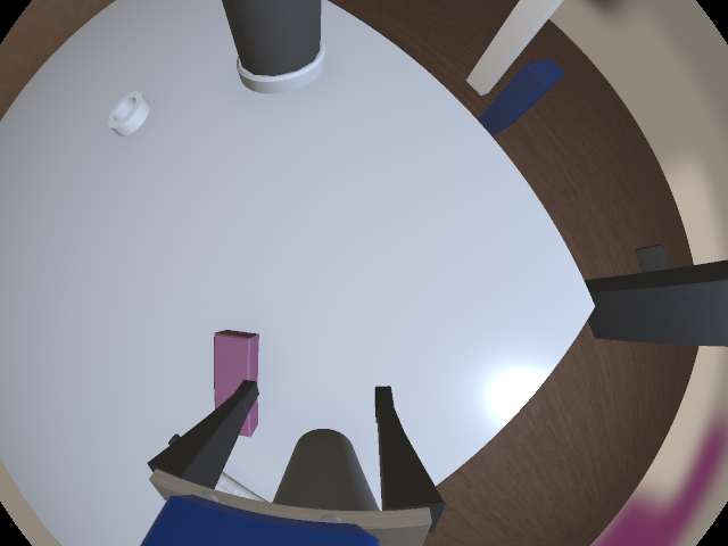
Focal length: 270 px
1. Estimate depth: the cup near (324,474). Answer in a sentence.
Its depth is about 11.2 centimetres.
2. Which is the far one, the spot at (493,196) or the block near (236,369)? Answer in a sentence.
The spot at (493,196) is further.
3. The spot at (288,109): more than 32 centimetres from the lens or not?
No
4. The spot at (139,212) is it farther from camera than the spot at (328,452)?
Yes
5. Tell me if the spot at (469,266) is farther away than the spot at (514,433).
No
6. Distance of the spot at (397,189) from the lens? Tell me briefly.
About 20.8 centimetres.
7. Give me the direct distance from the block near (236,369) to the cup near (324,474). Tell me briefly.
8.8 centimetres
